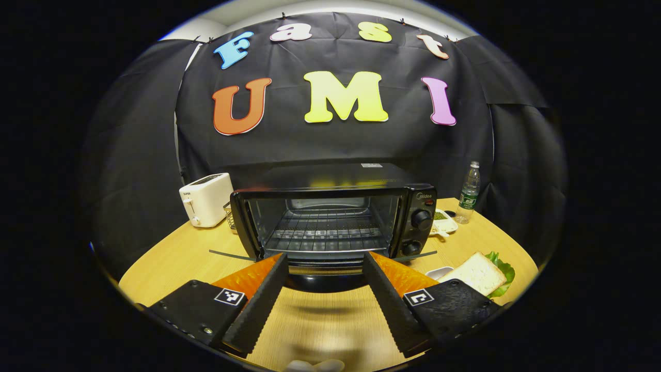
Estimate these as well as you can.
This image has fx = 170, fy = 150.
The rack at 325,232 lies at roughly 35.5 cm from the camera.
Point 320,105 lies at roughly 55.9 cm from the camera.
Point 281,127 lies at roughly 57.7 cm from the camera.
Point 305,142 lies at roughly 59.3 cm from the camera.
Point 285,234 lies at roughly 34.5 cm from the camera.
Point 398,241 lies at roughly 24.7 cm from the camera.
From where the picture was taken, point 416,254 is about 25.1 cm away.
